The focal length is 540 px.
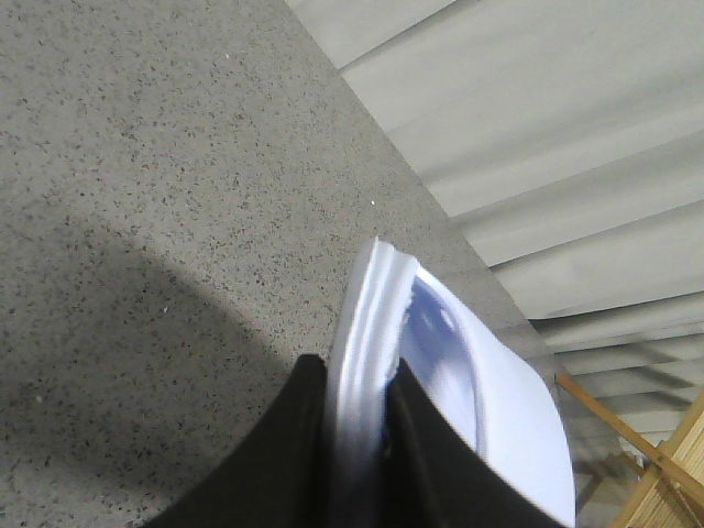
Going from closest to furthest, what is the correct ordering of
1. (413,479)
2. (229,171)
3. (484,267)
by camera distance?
1. (413,479)
2. (229,171)
3. (484,267)

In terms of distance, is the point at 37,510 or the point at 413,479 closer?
the point at 413,479

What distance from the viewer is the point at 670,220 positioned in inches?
27.89

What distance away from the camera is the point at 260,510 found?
63 millimetres

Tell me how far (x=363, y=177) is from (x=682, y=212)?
0.45m

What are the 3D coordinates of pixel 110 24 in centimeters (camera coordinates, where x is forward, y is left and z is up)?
(30.5, 13.5, 12.1)

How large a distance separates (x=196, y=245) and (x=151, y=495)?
0.13m

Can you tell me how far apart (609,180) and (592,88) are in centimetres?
14.4

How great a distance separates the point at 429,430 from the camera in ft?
0.28

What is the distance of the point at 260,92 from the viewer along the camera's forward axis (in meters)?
0.41

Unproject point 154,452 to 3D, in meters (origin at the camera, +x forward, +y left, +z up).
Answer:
(0.259, 0.094, -0.100)

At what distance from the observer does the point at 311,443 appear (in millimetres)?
83

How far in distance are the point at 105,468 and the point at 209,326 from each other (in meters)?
0.09

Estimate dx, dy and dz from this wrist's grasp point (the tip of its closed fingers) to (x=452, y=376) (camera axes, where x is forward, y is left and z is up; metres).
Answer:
(0.058, -0.032, -0.010)

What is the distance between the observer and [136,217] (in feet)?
0.94

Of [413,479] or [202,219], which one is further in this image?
[202,219]

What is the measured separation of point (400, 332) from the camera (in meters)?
0.10

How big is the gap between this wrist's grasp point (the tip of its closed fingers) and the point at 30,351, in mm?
170

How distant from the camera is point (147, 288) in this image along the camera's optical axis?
28.0 cm

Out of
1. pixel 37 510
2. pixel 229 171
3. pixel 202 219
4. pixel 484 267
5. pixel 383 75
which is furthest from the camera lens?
pixel 484 267

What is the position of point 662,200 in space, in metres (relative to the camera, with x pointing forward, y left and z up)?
(0.634, -0.359, 0.048)

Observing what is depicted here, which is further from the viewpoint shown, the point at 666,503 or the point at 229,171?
the point at 666,503

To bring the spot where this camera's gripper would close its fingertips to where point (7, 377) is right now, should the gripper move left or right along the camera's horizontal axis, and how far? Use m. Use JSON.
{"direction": "left", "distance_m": 0.134}

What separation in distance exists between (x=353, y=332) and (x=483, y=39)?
45.3 cm

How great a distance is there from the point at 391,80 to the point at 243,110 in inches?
7.86

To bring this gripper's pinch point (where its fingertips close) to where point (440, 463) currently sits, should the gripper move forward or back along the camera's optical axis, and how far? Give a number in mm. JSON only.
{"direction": "back", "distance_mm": 40}

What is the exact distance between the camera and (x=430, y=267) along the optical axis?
602 millimetres
